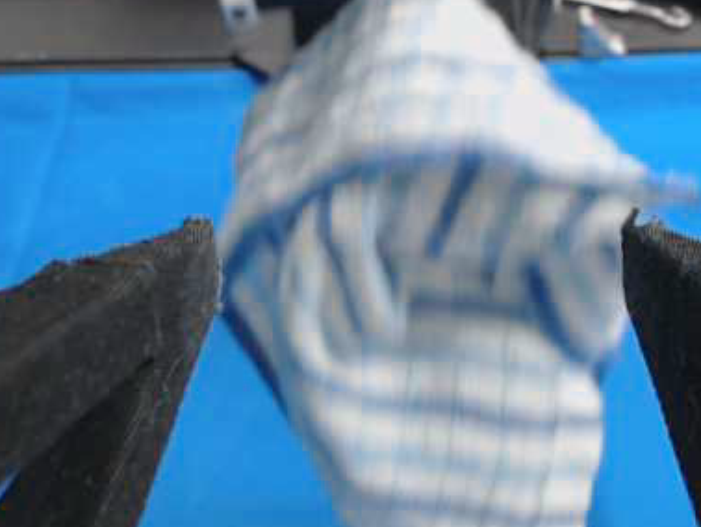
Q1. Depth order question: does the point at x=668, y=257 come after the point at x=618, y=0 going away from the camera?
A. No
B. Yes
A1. A

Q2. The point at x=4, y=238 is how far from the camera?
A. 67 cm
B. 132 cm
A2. A

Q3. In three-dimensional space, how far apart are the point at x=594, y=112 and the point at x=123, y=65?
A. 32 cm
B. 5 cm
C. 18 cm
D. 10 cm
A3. A

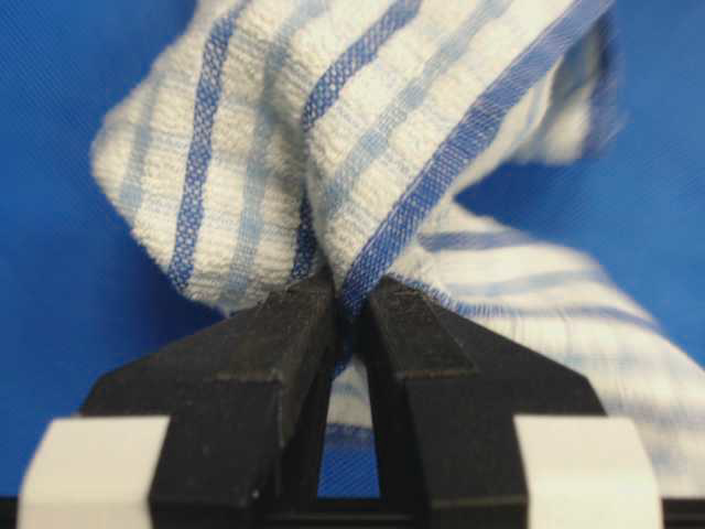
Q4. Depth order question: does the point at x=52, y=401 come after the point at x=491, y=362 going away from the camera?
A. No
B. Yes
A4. B

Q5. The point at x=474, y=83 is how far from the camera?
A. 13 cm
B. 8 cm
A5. A

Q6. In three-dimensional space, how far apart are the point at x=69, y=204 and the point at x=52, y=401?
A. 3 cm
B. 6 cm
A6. B

